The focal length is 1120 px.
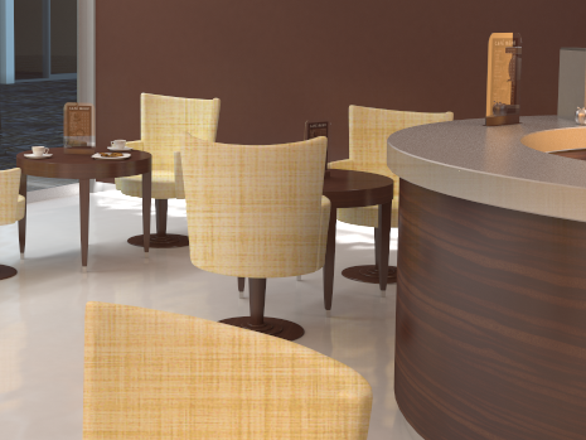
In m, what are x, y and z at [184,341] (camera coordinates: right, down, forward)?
(-0.21, 0.23, 2.19)

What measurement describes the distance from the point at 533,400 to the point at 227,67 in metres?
5.77

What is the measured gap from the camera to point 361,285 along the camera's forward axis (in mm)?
6736

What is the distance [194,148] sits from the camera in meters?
5.29

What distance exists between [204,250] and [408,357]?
1.48 metres

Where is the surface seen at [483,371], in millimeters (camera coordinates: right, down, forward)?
(608, 483, 3753)

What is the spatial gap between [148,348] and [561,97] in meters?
3.77

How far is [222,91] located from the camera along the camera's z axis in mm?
8992

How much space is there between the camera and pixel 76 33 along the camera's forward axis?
9495 millimetres

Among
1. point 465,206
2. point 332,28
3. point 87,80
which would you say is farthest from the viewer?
point 87,80

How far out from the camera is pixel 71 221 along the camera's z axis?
8.49 m

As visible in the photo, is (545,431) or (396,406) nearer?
(545,431)

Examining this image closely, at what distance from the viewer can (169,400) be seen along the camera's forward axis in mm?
2207

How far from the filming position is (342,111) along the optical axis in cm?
840

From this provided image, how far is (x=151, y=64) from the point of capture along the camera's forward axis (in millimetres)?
9334

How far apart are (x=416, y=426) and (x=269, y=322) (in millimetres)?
1736

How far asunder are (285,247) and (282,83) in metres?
3.55

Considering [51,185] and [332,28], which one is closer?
[332,28]

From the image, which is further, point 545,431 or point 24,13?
point 24,13

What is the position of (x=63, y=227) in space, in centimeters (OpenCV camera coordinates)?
(-171, 6, 824)

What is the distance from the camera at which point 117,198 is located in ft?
31.4

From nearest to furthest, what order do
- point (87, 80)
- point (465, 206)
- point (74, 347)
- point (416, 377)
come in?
point (465, 206)
point (416, 377)
point (74, 347)
point (87, 80)

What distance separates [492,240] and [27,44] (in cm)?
622
